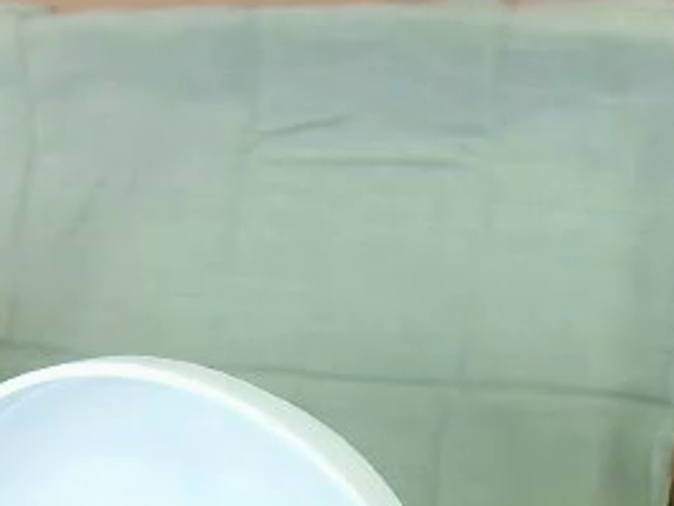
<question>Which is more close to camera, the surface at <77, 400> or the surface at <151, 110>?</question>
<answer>the surface at <77, 400></answer>
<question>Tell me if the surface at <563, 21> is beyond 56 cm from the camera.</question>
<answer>no</answer>
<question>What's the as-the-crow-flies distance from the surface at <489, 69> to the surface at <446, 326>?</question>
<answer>approx. 11.3 cm</answer>
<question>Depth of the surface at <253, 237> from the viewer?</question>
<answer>approx. 41.7 cm</answer>
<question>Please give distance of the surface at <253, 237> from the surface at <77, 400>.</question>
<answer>approx. 27.4 cm</answer>
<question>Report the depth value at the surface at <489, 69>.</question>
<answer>approx. 39.3 cm</answer>
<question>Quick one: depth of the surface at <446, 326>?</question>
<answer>approx. 39.2 cm</answer>
